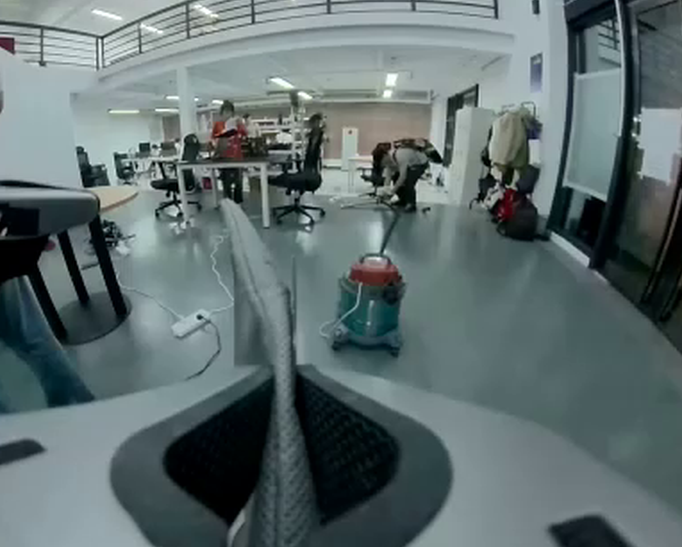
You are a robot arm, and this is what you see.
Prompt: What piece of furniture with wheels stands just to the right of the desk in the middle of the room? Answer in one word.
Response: Chair

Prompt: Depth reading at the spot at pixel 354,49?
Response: The camera is 3.46 m from the spot at pixel 354,49.

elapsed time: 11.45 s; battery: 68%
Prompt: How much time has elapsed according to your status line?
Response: 11.45 s

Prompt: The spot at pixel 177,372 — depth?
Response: Approximately 1.13 m.

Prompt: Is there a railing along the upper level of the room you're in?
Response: Yes, a dark railing runs along the upper level.

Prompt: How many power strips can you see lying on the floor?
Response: Just one

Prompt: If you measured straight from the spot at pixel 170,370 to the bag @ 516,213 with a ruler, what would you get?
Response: Somewhere around 3.62 m.

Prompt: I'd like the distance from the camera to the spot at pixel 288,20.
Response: Maybe 2.99 m.

